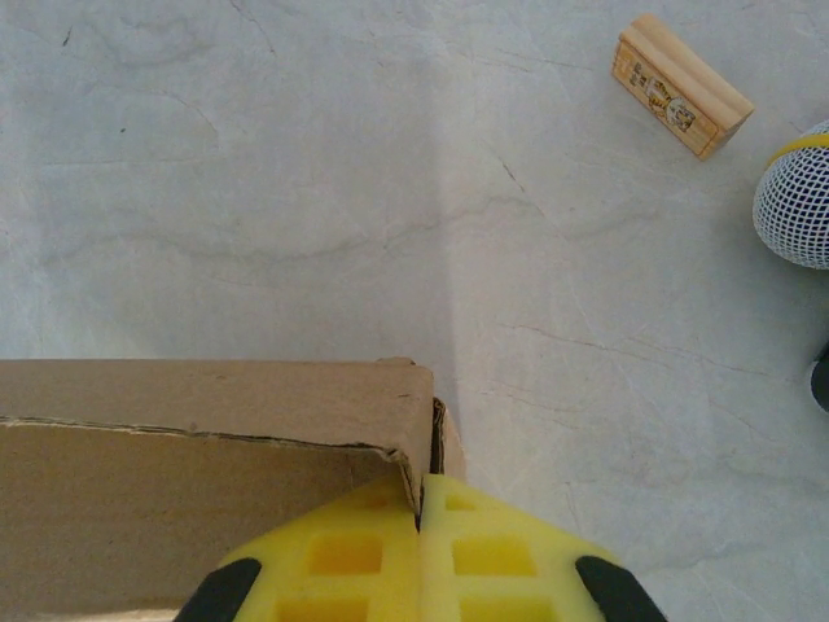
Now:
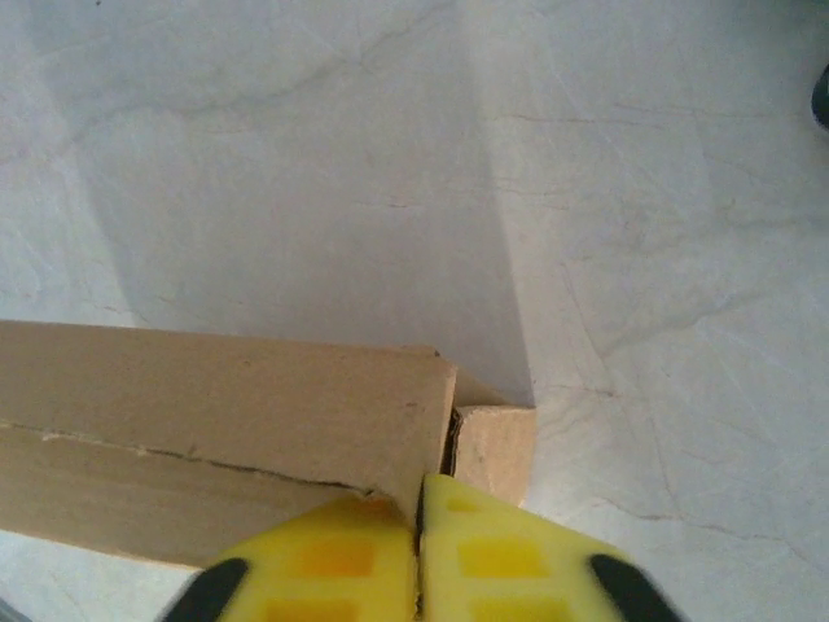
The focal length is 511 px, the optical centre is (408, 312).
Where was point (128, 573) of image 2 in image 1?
out of view
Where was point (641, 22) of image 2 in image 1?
[654, 267]
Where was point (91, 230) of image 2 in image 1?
[62, 351]
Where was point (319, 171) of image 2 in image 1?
[328, 341]
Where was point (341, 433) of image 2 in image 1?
moved
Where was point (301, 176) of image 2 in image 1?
[308, 343]
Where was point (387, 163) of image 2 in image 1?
[400, 348]
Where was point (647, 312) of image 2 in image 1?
[645, 542]
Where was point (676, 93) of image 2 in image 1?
[682, 337]
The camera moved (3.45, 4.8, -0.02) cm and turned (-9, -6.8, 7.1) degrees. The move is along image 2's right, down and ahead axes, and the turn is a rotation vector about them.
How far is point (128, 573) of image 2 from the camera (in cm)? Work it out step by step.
Match in image 1: out of view, so can't triangulate
Estimated depth ≈ 31.3 cm
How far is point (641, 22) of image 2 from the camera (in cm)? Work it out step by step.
Match in image 1: (654, 267)
Lens distortion: small
Without the rotation = (654, 267) rotated by (9, 6.8, -7.1) degrees = (730, 141)
Disparity in y = 141 - 22 = 119 px
Pixels from centre = 141 - 312 = -171 px
Depth = (focal length · move down - pixels from centre · move ahead) / disparity = (511 · 4.8 - (-171) · (-0.02)) / 119 = (2452.8 - 3.42) / 119 = 2449.38 / 119 = 20.6 cm
